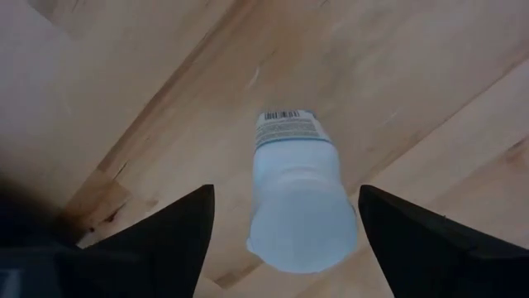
the move, not forward, that aims the claw at the white bottle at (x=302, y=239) (mm)? Answer: 3 mm to the right / 8 mm down
